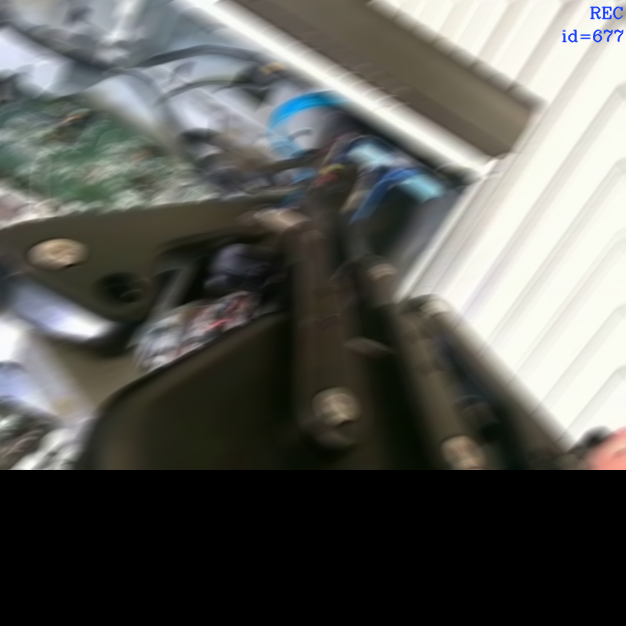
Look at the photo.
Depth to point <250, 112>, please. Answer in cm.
26
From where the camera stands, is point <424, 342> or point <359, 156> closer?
point <424, 342>
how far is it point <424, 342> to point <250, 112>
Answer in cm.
21
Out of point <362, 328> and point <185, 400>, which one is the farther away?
point <362, 328>
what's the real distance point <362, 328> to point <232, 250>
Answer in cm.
4
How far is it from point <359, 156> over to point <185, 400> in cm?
16
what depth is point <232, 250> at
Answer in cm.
10
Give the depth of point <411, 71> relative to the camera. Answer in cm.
18
